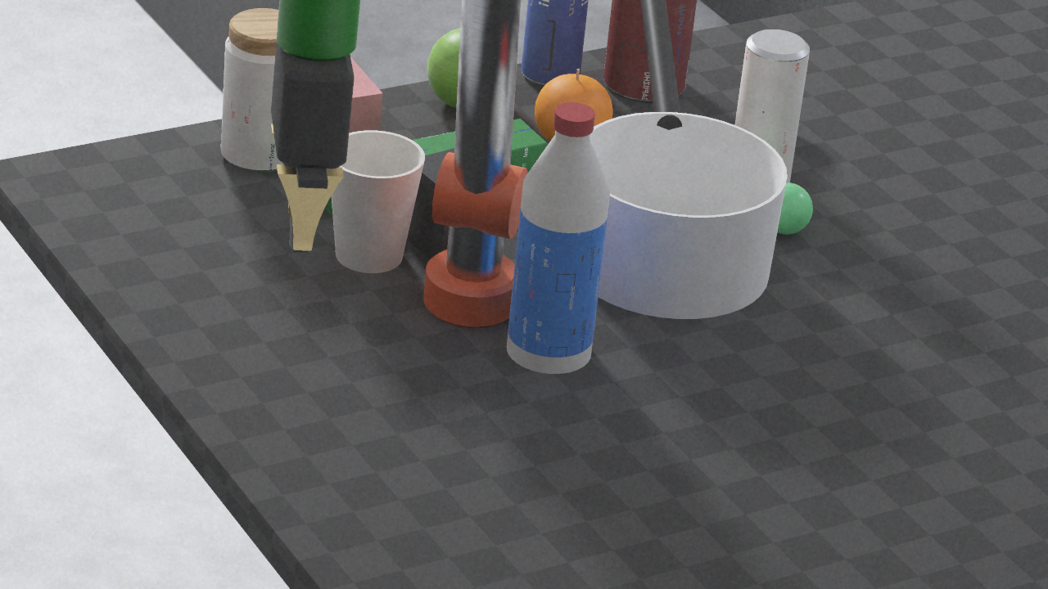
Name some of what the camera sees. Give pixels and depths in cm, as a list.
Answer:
- jar (250, 91): 263.6 cm
- can (774, 89): 266.8 cm

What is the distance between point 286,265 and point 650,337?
0.972 feet

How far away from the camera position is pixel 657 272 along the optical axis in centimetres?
252.2

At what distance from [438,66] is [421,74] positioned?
175.5 centimetres

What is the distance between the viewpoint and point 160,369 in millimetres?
2417

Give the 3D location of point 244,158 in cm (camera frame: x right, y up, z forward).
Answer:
(-23.2, 11.3, 267.0)

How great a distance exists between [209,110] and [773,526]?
2194mm

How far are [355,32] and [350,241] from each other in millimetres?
673

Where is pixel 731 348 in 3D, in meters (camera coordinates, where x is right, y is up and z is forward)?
(0.162, -0.043, 2.513)

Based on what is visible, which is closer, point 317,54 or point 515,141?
point 317,54

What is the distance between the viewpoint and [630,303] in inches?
100.14

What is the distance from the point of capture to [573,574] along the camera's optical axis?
2.243m

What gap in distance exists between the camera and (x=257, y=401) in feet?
7.848

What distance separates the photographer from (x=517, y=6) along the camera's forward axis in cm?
235.8

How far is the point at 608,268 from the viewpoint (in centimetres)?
254.0

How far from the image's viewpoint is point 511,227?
246.7 cm

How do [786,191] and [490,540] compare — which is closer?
[490,540]

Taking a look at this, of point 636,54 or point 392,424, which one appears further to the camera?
point 636,54
